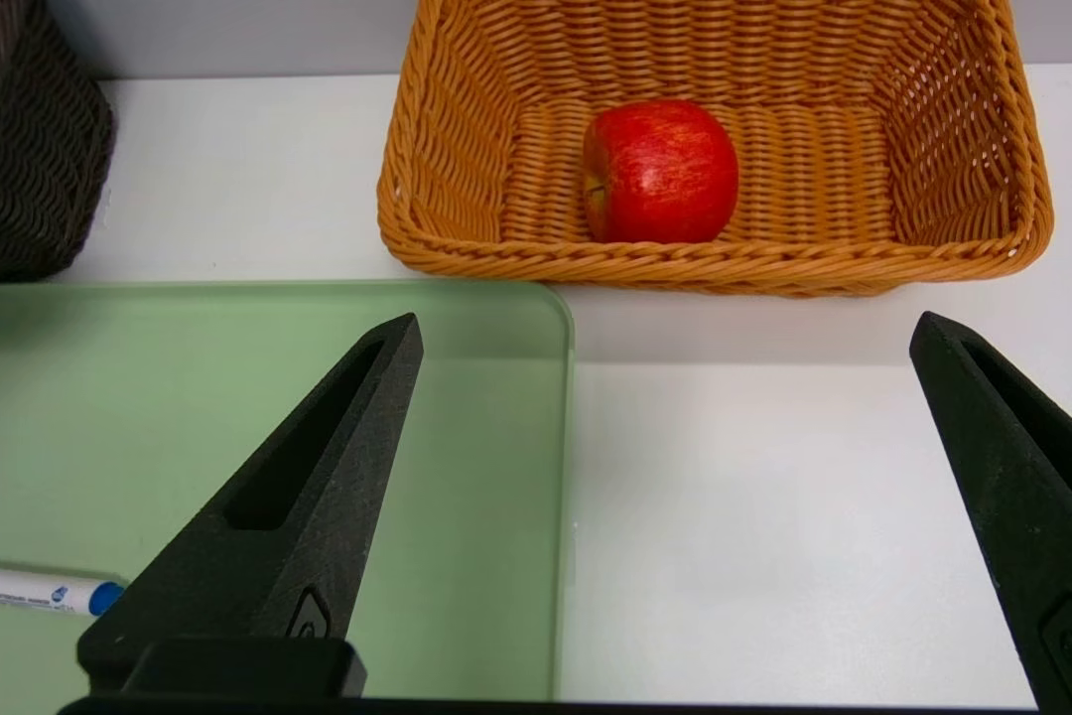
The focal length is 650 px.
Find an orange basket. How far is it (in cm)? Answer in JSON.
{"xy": [445, 168], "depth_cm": 33.2}
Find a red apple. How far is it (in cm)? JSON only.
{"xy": [661, 171], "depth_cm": 29.1}
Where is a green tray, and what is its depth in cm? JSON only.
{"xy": [266, 339], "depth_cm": 36.7}
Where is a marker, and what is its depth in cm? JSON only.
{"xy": [44, 592], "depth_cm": 30.8}
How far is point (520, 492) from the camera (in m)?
0.328
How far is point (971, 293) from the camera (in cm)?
35.6
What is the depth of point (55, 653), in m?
0.311
